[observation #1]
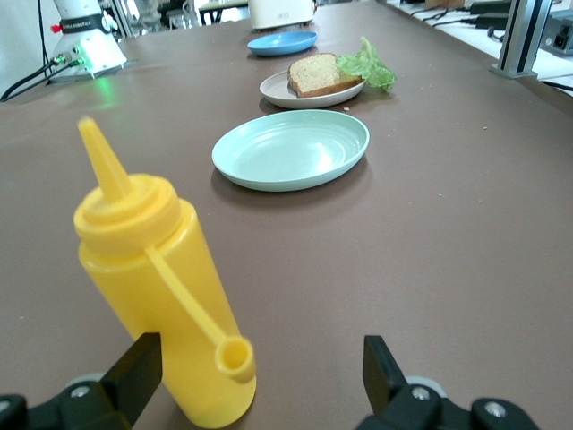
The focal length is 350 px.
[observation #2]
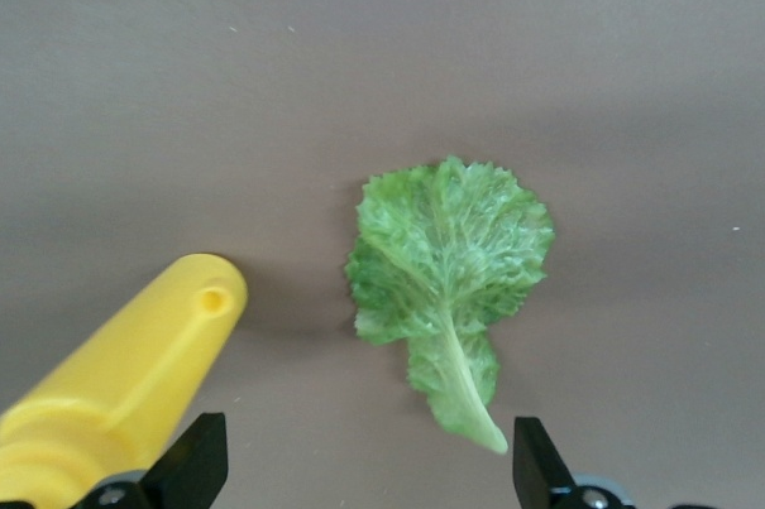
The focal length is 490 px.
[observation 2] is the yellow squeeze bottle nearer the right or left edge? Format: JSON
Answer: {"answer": "left"}
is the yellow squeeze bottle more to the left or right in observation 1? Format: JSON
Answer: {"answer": "left"}
